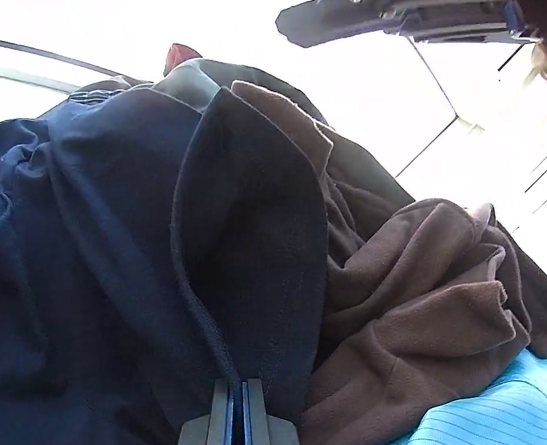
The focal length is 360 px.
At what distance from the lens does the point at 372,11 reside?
13.9 cm

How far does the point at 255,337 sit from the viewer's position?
0.13 m

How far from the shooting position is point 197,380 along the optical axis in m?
0.13

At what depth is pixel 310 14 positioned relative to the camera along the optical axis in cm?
14.3

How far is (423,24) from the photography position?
0.14m

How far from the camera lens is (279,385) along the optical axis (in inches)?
4.77

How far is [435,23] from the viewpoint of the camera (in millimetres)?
138

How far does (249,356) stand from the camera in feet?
0.41
